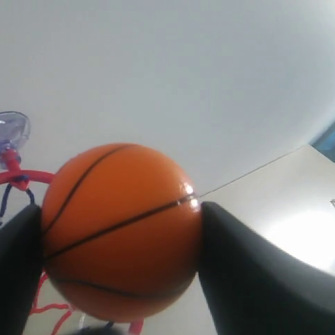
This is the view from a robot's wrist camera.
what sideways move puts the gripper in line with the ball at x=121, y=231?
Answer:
Roughly 0.001 metres left for the ball at x=121, y=231.
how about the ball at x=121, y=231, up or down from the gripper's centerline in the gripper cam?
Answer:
Up, in the camera frame.
